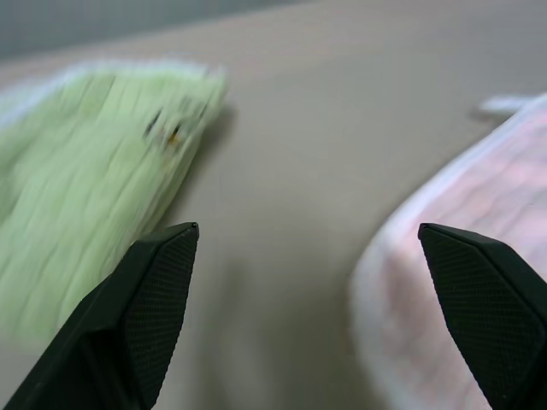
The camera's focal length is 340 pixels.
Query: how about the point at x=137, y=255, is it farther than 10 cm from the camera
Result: no
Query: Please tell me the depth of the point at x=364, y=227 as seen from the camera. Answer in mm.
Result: That's 179 mm.
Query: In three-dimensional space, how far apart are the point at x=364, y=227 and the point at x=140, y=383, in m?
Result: Looks like 0.139 m.
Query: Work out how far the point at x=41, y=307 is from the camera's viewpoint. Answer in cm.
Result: Around 12.8 cm.
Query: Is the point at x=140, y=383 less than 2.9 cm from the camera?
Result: no
